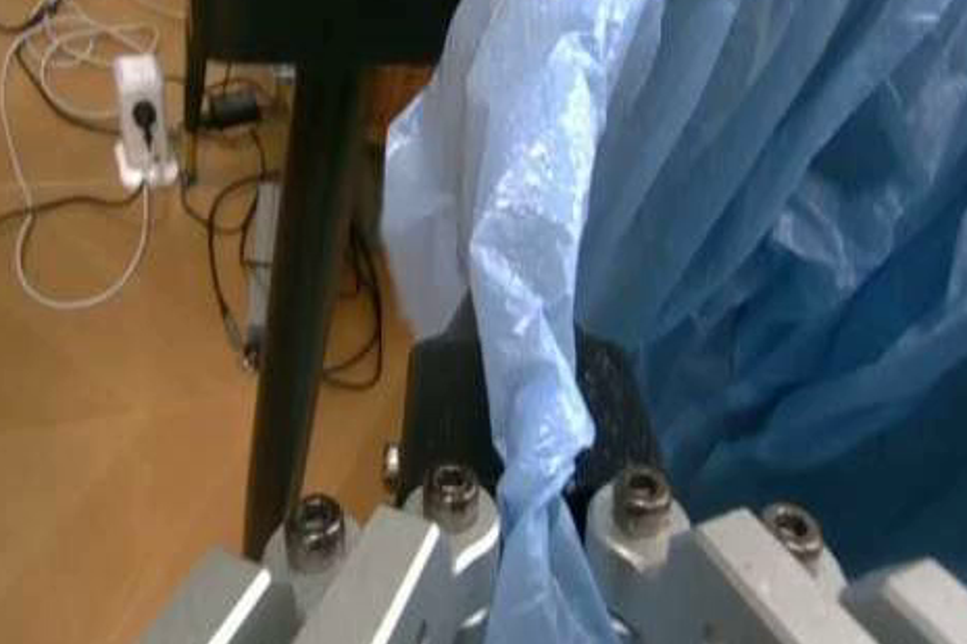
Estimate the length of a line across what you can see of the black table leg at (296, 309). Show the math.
Physical span: about 4.1 cm
Opposite edges: (269, 306), (331, 314)
Span in pixels = sqrt((331 - 269)^2 + (314 - 306)^2) = 63 px
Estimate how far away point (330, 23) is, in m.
0.292
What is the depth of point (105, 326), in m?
1.030
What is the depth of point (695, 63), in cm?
13.4
